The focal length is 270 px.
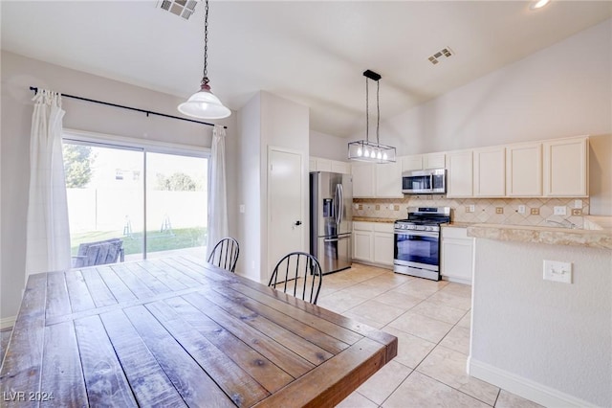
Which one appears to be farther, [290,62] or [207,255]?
[207,255]

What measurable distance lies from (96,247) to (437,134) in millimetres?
5664

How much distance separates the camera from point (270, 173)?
414 centimetres

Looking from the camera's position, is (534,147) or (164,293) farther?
(534,147)

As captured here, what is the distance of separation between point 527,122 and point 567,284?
3425 millimetres

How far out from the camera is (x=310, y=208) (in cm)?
488

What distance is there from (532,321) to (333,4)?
3.21 m

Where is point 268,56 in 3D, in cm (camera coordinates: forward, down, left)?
(337, -186, 48)

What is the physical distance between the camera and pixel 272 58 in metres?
3.41

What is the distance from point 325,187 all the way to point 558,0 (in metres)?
3.67

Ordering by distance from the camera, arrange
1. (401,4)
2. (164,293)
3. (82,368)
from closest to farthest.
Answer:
(82,368)
(164,293)
(401,4)

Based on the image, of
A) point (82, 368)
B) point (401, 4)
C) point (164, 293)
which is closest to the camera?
point (82, 368)

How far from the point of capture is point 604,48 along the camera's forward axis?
3486 millimetres

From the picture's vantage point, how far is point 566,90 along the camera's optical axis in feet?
12.3

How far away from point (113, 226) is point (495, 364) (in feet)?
14.2

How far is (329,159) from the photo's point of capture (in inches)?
227

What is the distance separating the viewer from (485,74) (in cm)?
436

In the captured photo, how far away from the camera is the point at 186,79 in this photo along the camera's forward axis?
11.7ft

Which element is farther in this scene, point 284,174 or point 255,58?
point 284,174

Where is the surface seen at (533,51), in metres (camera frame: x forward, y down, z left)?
(3.90, -2.24, -3.33)

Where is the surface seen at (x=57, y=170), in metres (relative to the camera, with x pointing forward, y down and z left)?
(2.94, -0.38, 2.75)

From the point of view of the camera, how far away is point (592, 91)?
357cm

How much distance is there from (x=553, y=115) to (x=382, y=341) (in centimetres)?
462
